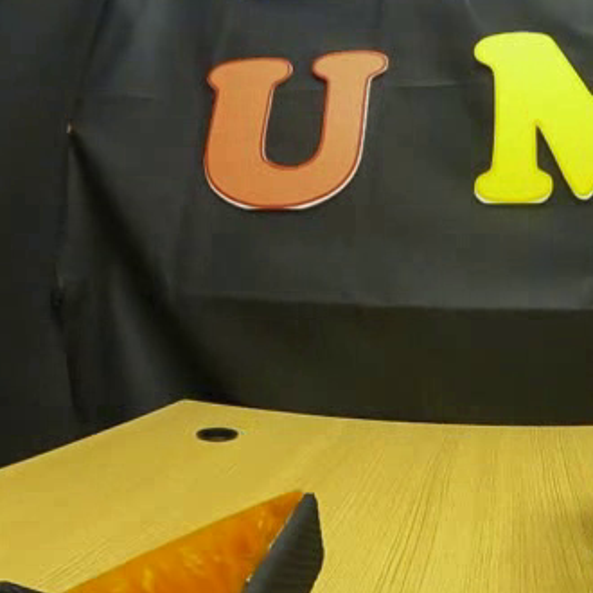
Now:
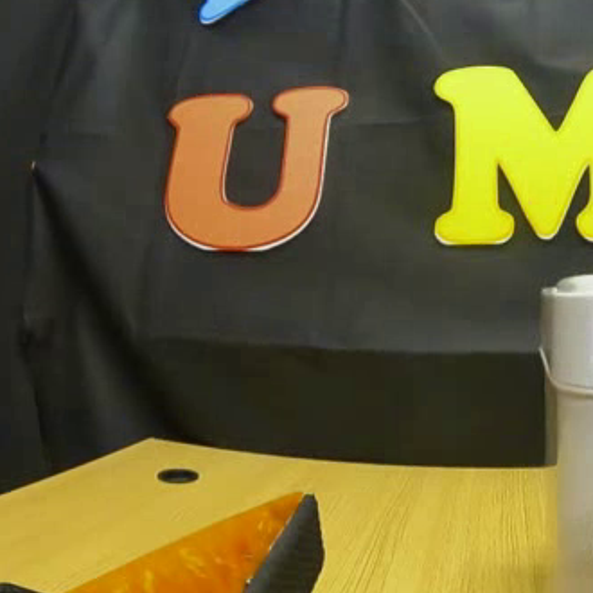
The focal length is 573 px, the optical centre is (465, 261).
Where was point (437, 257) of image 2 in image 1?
[477, 216]
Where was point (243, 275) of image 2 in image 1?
[283, 234]
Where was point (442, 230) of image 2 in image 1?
[482, 190]
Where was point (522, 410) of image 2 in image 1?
[564, 367]
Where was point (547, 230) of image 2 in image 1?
[584, 190]
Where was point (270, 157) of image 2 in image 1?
[310, 118]
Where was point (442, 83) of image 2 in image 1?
[482, 48]
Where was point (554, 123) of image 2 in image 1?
[591, 87]
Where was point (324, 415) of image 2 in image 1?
[363, 374]
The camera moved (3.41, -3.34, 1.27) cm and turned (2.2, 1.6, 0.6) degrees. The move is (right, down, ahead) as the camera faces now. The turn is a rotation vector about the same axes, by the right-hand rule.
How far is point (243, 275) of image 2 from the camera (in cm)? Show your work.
Match in image 1: (283, 234)
Lens distortion: too large to triangulate
Estimated depth: about 78.1 cm
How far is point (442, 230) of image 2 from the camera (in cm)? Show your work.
Match in image 1: (482, 190)
Lens distortion: too large to triangulate
Estimated depth: about 80.4 cm
